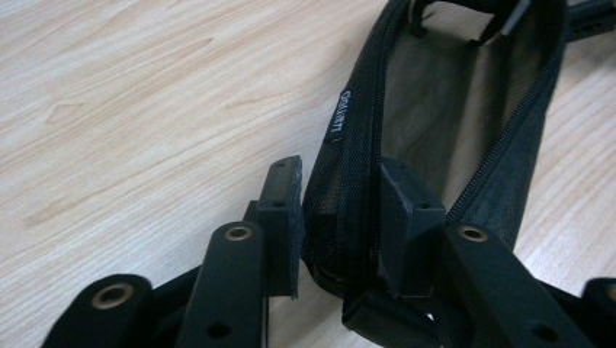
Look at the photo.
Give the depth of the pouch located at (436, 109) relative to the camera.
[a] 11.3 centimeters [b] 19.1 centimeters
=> b
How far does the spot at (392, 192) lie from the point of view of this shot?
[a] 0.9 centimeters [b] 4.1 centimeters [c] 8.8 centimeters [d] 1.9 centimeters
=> c
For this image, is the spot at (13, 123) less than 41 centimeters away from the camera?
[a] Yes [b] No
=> a
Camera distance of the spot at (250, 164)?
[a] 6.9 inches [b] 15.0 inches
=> a
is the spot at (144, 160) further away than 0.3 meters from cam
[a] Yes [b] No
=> b
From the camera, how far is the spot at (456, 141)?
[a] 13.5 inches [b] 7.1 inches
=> b
